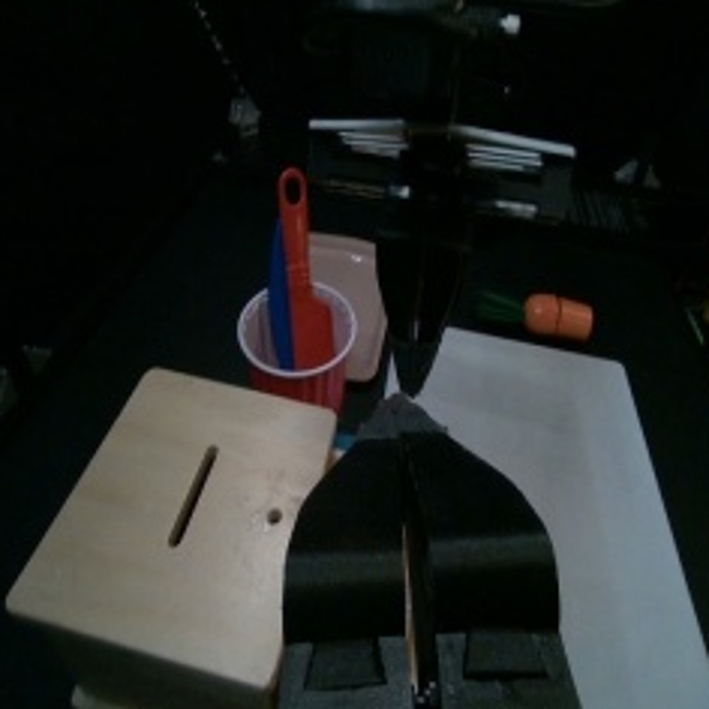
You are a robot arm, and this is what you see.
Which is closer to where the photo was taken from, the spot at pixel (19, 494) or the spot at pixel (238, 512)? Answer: the spot at pixel (238, 512)
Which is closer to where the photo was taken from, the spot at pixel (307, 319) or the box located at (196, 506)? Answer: the box located at (196, 506)
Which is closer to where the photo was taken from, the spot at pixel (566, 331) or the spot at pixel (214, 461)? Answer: the spot at pixel (214, 461)
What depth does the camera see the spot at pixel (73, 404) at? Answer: around 19.1 inches
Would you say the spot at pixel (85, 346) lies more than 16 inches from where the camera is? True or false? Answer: true
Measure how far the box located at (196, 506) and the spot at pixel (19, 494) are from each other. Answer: around 9.4 inches
